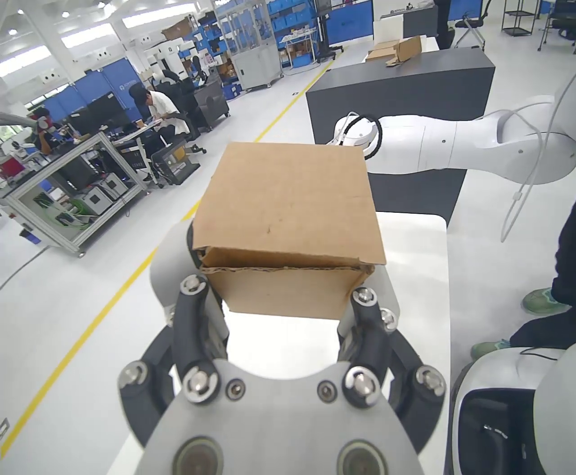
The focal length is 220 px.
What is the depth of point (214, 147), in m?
3.496
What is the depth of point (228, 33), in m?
5.007
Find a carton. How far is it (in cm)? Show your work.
Pixel: (288, 225)
Endpoints: (193, 224), (381, 235)
Size in pixels = √((381 − 193)² + (235 − 224)²) = 188 px
True size ≈ 7.9 cm
Depth = focal length × true size / size in pixels = 220 × 7.9 / 188 = 9.2 cm
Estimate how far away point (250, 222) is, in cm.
9.2
